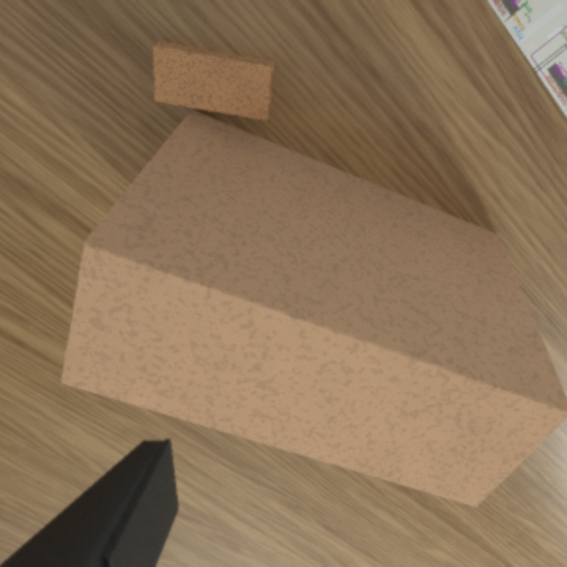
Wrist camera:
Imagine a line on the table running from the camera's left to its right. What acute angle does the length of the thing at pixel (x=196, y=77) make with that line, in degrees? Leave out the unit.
7
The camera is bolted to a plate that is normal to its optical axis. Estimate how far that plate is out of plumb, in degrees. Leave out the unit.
54
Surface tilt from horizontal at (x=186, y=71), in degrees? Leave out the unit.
0
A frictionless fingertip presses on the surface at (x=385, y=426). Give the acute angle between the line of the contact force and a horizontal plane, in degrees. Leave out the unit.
90
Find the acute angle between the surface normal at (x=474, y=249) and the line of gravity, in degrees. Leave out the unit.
90
